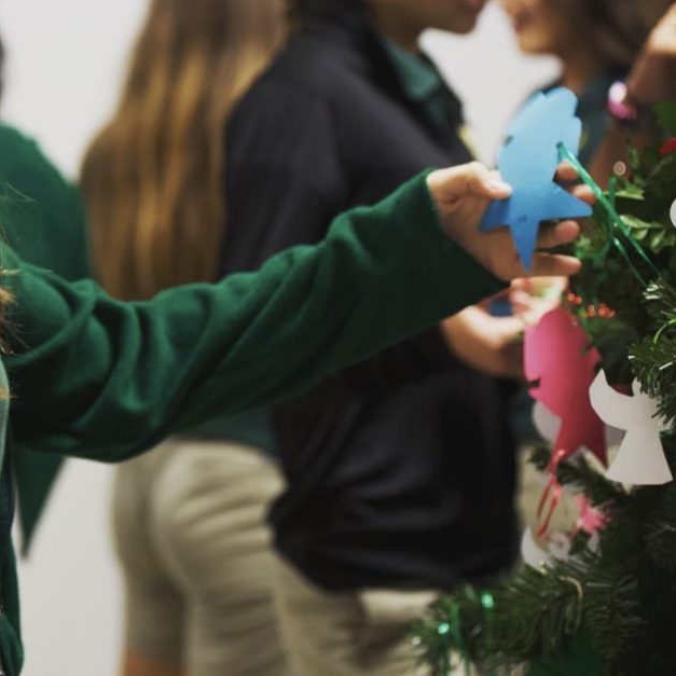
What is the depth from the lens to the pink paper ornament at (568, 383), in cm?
213.5
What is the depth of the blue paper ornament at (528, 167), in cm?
209.7
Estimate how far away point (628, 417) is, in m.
1.98
